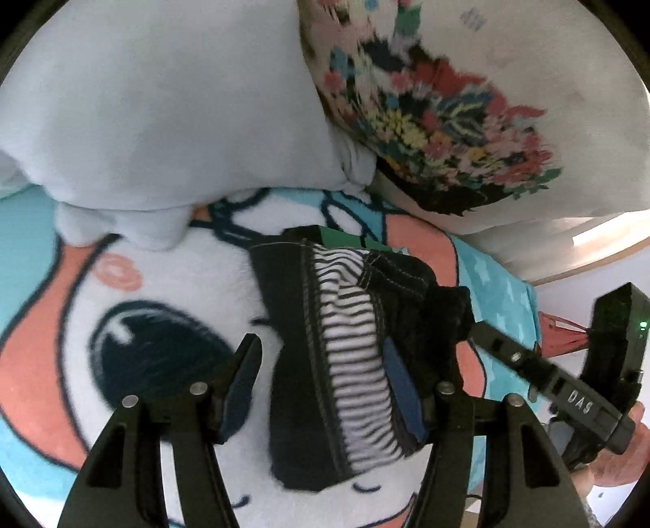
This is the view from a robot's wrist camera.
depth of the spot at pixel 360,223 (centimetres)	22.6
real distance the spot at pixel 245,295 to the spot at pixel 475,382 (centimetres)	31.5
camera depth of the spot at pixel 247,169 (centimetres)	13.7
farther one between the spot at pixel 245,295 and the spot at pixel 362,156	spot at pixel 362,156
